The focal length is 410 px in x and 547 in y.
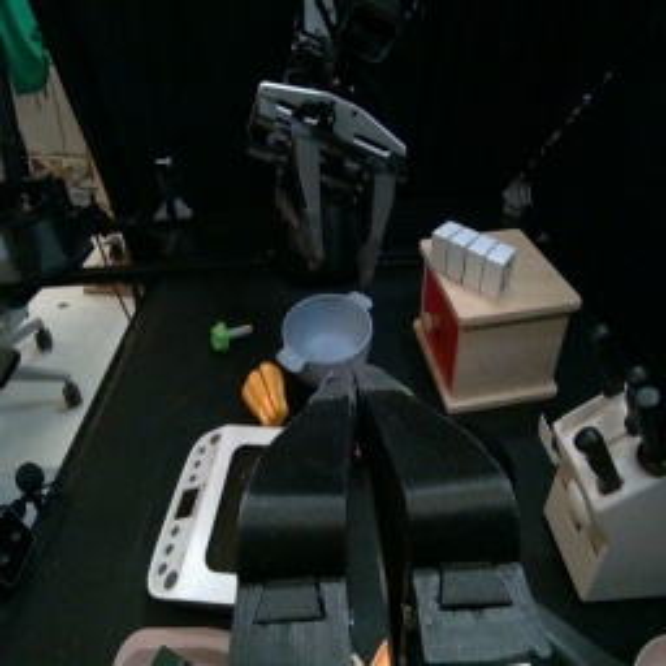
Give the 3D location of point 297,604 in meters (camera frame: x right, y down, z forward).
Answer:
(-0.006, 0.035, 0.069)

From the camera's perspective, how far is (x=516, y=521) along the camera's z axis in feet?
0.241

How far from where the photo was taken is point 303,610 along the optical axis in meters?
0.069

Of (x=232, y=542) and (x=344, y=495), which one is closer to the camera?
(x=344, y=495)

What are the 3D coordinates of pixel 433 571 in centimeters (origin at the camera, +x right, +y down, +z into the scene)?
(1.8, 3.2, 7.3)

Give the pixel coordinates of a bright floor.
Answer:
(58, 352)

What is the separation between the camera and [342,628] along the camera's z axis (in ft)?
0.220

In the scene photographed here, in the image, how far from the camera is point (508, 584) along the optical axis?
0.236 feet

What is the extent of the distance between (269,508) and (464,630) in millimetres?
36

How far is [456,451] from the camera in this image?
88 mm

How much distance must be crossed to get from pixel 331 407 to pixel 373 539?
0.334 meters

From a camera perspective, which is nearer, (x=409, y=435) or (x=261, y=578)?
(x=261, y=578)

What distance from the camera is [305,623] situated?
0.221 feet

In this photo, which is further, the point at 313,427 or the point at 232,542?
the point at 232,542

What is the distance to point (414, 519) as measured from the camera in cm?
7.7

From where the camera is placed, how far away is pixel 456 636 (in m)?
0.067

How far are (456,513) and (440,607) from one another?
0.012 metres

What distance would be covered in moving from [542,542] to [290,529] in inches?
16.24
